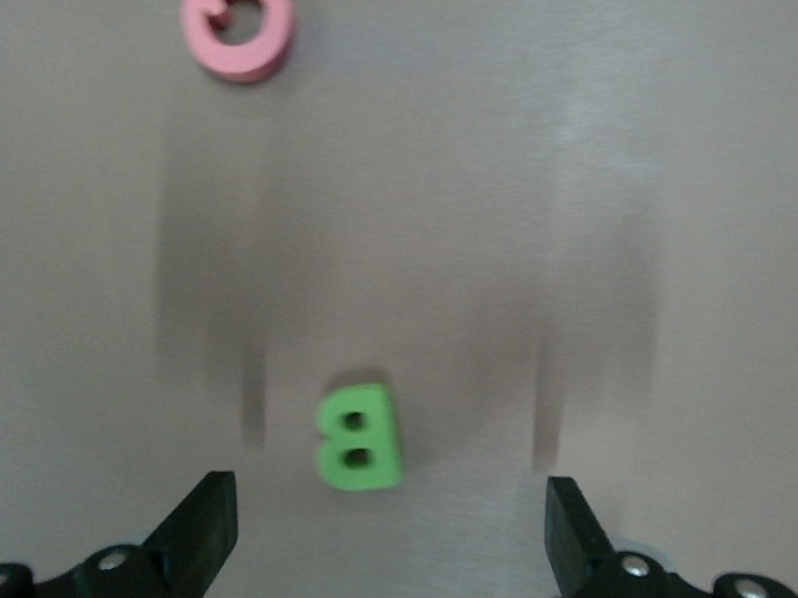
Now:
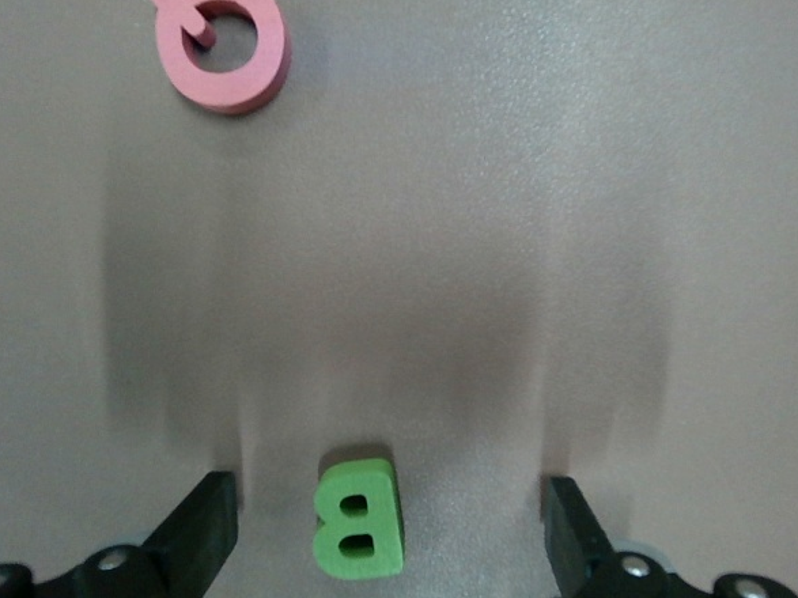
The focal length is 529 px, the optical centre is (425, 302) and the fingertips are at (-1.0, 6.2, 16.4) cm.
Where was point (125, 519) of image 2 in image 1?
[156, 458]
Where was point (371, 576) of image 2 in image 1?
[371, 488]
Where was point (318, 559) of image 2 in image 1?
[320, 470]
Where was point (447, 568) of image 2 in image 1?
[443, 487]
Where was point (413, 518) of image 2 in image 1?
[412, 439]
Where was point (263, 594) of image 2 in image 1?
[270, 508]
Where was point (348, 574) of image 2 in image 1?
[348, 485]
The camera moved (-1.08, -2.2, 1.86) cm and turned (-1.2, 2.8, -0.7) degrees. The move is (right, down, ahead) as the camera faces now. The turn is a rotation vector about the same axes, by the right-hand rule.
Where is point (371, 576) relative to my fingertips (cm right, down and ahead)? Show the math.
In image 1: (371, 488)
Lens distortion: small
Without the rotation = (371, 488) rotated by (1.2, -2.8, 0.7) degrees = (343, 476)
Parallax in y = 476 − 576 = -100 px
Pixels from centre = 476 − 302 = 174 px
Depth = (focal length × move down − pixels from centre × move ahead) / parallax = (529 × (-2.2) − 174 × 1.86) / (-100) = (-1163.8 − 323.64) / (-100) = -1487.44 / (-100) = 14.9 cm
Right of the camera = (x − centre x) × depth / focal length = (371 − 425) × 14.9 / 529 = -1.5 cm
Down from the camera = (y − centre y) × depth / focal length = (576 − 302) × 14.9 / 529 = 7.7 cm
Offset = (right, down, depth) − fingertips = (-1.5, 7.7, 14.9) − (-1.0, 6.2, 16.4) = (-0.5, 1.5, -1.5) cm
Between the fingers? maybe
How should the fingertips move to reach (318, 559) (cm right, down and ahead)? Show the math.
In image 1: (320, 470)
Lens distortion: small
Without the rotation = (320, 470) rotated by (1.2, -2.8, 0.7) degrees = (292, 458)
Parallax in y = 458 − 559 = -101 px
Pixels from centre = 458 − 302 = 156 px
Depth = (focal length × move down − pixels from centre × move ahead) / parallax = (529 × (-2.2) − 156 × 1.86) / (-101) = (-1163.8 − 290.16) / (-101) = -1453.96 / (-101) = 14.4 cm
Right of the camera = (x − centre x) × depth / focal length = (318 − 425) × 14.4 / 529 = -2.9 cm
Down from the camera = (y − centre y) × depth / focal length = (559 − 302) × 14.4 / 529 = 7.0 cm
Offset = (right, down, depth) − fingertips = (-2.9, 7.0, 14.4) − (-1.0, 6.2, 16.4) = (-1.9, 0.8, -2.0) cm
Between the fingers? yes
